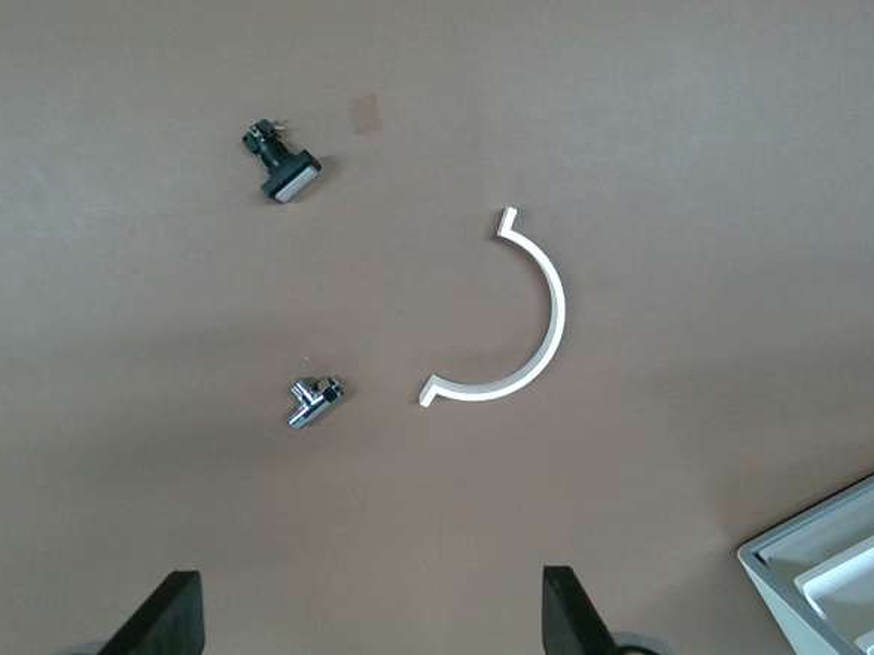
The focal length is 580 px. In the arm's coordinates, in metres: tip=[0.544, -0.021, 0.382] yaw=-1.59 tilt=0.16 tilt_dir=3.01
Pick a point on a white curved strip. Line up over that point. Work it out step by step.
White curved strip: pixel (438, 387)
Going straight down, the gripper lands at: (407, 328)
Error right in the image: about 0.028 m
Error up in the image: about -0.053 m
Image right, in the arm's axes = (cos(yaw), sin(yaw)) = (cos(-1.59), sin(-1.59)) = (-0.019, -1.000)
Image up, in the arm's axes = (-sin(yaw), cos(yaw)) = (1.000, -0.019)
Move = error right * image right + error up * image up = 0.028 * (-0.019, -1.000) + (-0.053) * (1.000, -0.019) = (-0.054, -0.027) m
Target = tip + move = (0.544, -0.021) + (-0.054, -0.027) = (0.490, -0.048) m
Length of the move = sqrt((-0.054)^2 + (-0.027)^2) = 0.060 m
Lined up before moving (within 0.02 m)? 0.060 >= 0.02, so no
